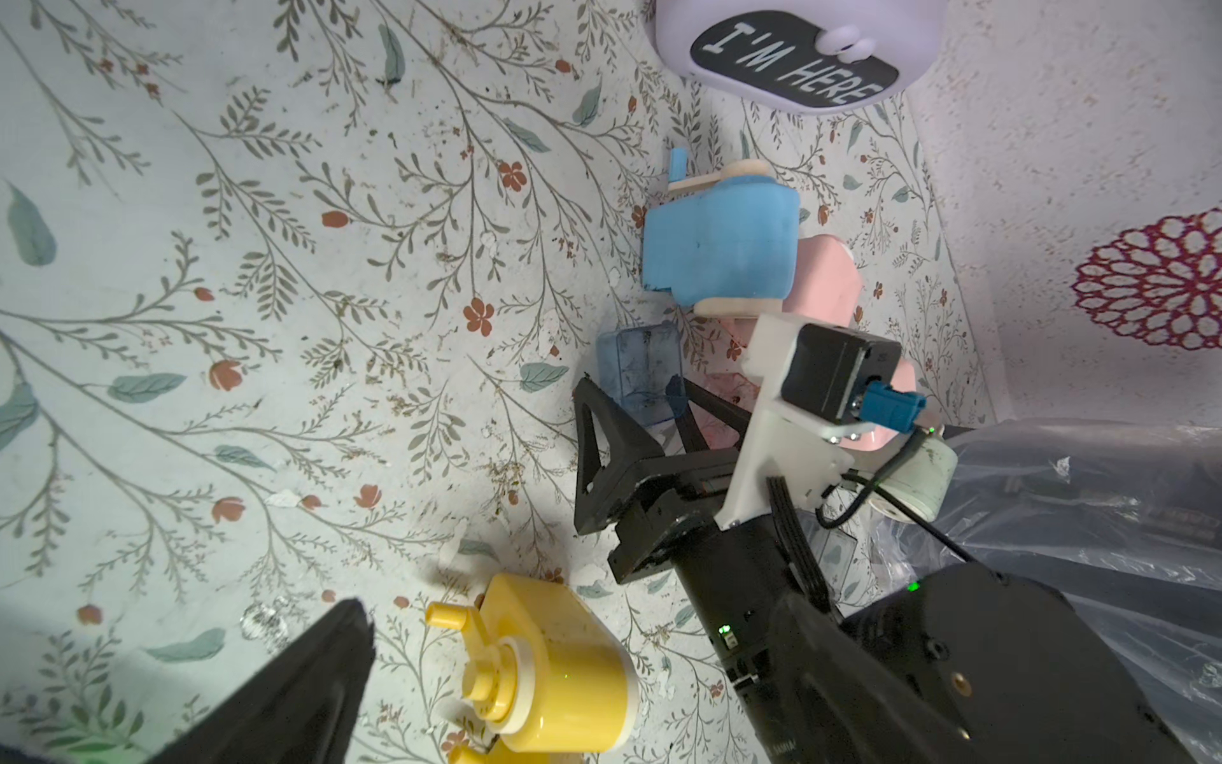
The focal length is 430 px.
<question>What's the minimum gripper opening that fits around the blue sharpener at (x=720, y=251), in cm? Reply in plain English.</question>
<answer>Somewhere near 9.0 cm.</answer>
